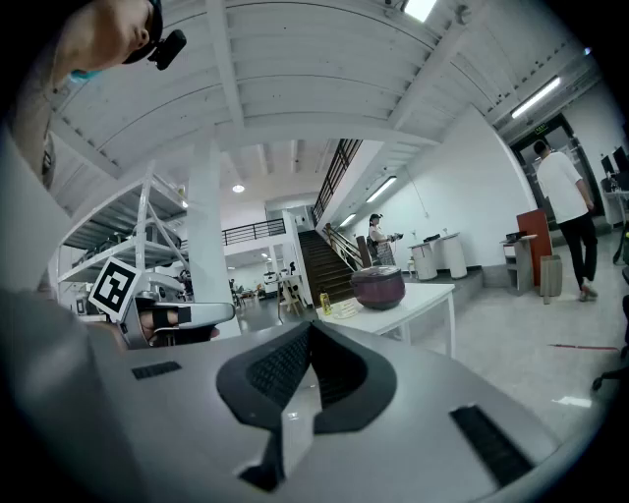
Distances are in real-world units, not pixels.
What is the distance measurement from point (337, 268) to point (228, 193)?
6.977m

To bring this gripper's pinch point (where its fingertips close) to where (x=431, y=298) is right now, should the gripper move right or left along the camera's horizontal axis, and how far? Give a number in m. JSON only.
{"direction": "right", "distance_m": 0.664}

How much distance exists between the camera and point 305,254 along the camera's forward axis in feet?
10.194

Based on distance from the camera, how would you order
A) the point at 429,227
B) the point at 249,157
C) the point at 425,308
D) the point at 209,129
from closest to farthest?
1. the point at 425,308
2. the point at 209,129
3. the point at 429,227
4. the point at 249,157

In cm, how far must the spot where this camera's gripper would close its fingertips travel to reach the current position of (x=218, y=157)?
196.7

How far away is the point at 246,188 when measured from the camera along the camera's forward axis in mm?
7218

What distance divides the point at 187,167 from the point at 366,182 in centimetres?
694.1

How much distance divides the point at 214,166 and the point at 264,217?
648.6 cm

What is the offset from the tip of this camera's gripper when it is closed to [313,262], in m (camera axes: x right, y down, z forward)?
(-0.063, 0.375, 4.656)

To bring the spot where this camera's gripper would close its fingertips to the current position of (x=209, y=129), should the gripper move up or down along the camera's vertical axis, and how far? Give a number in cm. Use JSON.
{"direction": "up", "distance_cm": 139.1}

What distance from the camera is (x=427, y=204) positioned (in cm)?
266.2

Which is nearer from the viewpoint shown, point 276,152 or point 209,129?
point 209,129

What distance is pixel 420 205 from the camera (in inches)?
111.95

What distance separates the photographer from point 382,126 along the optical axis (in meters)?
1.572

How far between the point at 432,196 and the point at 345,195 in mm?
1979

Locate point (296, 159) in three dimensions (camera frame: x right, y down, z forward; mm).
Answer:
(-876, -4184, 6257)

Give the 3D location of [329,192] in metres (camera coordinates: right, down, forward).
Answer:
(0.498, -1.974, 4.883)

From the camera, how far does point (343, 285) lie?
3.533m

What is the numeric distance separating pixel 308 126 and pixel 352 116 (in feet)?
2.124

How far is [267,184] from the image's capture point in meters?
7.468

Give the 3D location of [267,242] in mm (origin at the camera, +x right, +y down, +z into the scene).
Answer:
(-2306, -361, 7031)

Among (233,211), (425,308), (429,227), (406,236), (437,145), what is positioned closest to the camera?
(425,308)

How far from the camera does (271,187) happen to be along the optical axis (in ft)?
24.680

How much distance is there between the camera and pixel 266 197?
7484mm

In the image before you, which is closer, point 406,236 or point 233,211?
point 406,236

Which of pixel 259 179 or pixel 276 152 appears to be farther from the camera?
pixel 259 179

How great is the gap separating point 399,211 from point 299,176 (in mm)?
6093
